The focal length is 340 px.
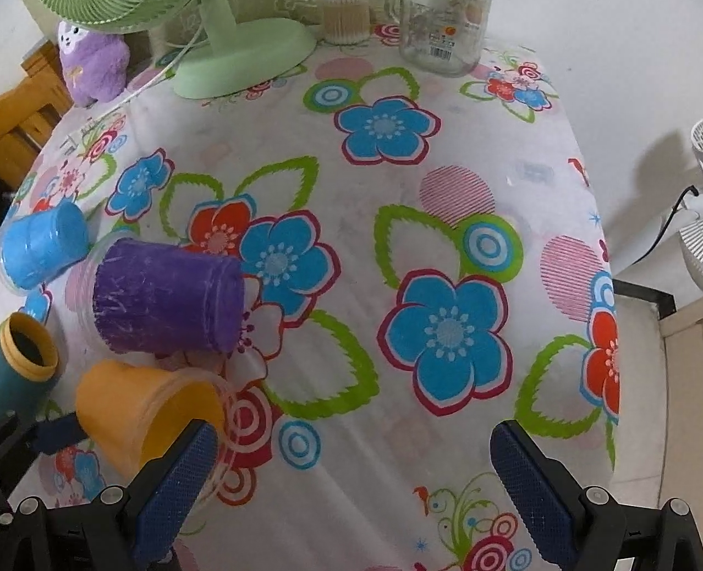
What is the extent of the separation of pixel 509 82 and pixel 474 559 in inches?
16.80

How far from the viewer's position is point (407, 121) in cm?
26.7

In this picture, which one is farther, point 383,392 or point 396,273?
point 396,273

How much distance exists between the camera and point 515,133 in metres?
0.26

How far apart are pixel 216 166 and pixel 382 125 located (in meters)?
0.14

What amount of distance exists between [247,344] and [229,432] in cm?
5.6

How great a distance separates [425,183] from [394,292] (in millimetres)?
90

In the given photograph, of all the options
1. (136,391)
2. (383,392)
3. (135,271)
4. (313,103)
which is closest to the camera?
(136,391)

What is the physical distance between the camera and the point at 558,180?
237 millimetres

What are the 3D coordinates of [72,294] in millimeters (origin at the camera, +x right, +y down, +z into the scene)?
(-250, -2, 229)

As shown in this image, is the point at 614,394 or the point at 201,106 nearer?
the point at 614,394

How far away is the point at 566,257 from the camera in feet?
0.69

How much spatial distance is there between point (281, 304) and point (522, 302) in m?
0.15

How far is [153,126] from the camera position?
0.30 metres

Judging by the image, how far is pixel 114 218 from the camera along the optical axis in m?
0.26

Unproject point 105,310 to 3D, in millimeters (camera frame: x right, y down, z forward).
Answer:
(-127, 9, 142)

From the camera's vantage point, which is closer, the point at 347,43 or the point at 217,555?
the point at 217,555

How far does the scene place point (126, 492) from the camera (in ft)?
0.20

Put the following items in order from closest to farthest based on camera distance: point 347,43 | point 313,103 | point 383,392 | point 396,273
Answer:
point 383,392 < point 396,273 < point 313,103 < point 347,43

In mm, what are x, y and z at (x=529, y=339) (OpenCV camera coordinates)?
(111, 31, 189)

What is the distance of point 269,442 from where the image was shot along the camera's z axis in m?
0.18

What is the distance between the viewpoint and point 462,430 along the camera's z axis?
0.562 ft

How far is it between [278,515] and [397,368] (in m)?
0.11
